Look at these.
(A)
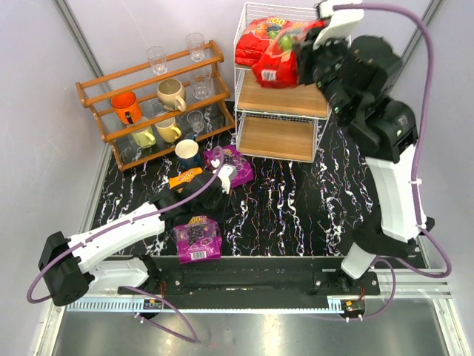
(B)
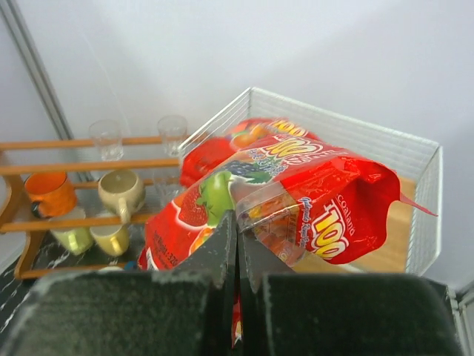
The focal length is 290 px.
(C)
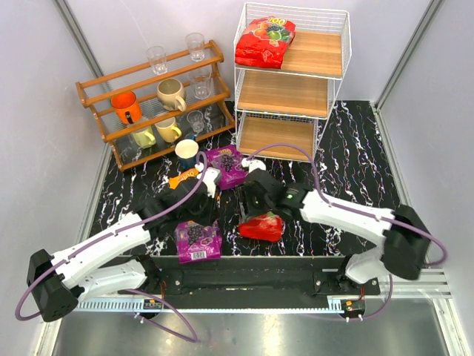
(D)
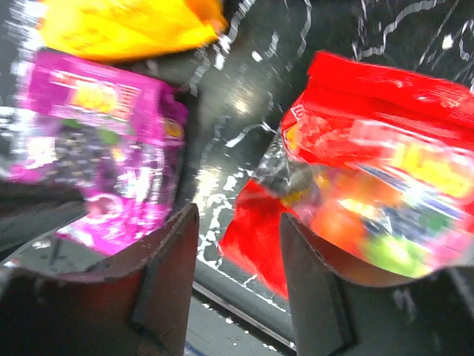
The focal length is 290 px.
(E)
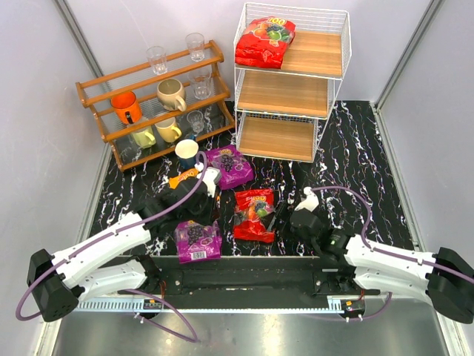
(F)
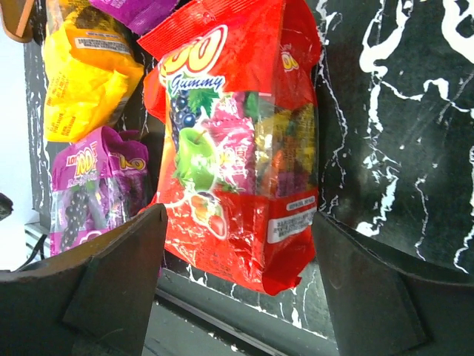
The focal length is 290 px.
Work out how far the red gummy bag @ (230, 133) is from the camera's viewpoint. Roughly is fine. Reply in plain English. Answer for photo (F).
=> That's 0.14 m.
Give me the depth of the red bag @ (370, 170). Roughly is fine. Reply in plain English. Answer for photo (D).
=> 0.16 m or so.
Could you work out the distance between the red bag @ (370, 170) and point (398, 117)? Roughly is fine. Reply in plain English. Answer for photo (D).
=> That's roughly 0.03 m.
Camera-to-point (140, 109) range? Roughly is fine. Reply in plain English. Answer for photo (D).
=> Its depth is about 0.23 m.
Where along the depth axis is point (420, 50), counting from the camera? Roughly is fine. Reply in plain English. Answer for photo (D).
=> Roughly 0.20 m from the viewpoint.
